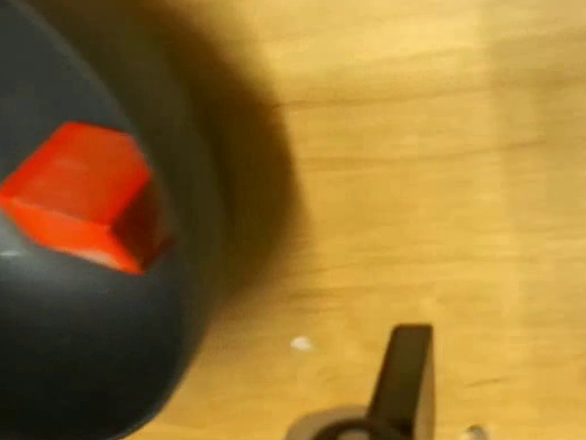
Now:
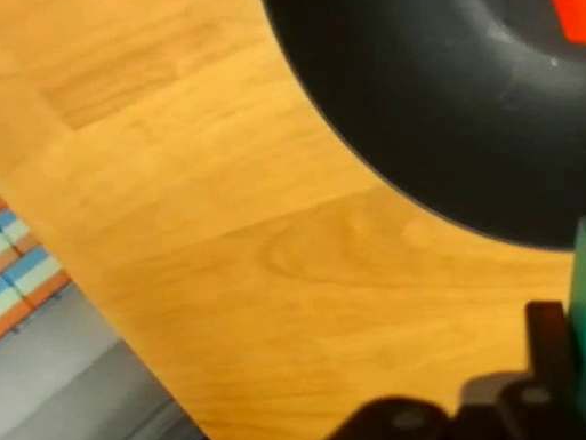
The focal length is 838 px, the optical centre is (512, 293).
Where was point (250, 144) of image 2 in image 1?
out of view
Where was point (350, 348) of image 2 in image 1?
out of view
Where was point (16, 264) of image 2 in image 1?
out of view
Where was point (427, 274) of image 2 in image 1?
out of view
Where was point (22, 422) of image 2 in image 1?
out of view
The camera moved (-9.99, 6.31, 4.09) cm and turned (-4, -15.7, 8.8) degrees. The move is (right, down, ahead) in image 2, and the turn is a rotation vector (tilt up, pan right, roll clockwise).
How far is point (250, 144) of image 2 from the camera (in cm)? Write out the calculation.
Same point in image 1: out of view, so can't triangulate
Depth ~ 40.0 cm
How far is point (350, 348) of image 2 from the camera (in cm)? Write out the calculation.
Same point in image 1: out of view, so can't triangulate
Depth ~ 46.8 cm
